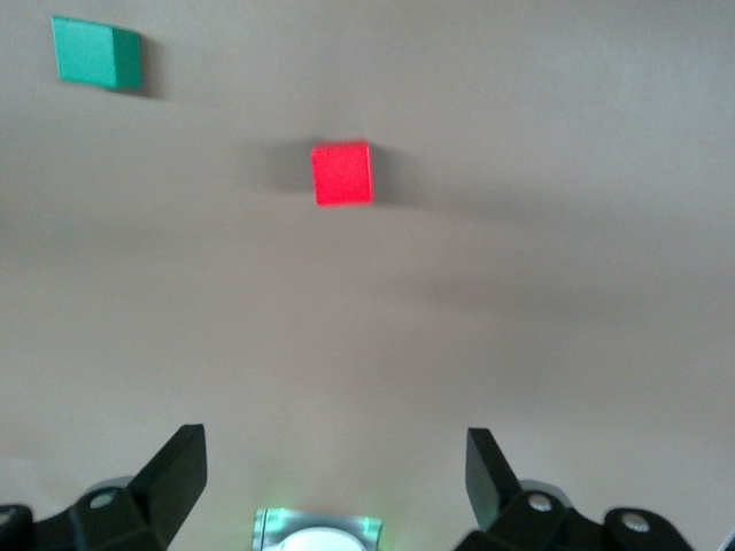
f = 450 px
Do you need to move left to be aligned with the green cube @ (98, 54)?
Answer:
Yes.
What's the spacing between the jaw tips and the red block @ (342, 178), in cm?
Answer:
29.5 cm.
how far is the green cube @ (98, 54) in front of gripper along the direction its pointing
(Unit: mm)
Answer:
237 mm.
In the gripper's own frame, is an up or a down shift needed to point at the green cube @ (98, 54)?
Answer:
Up.
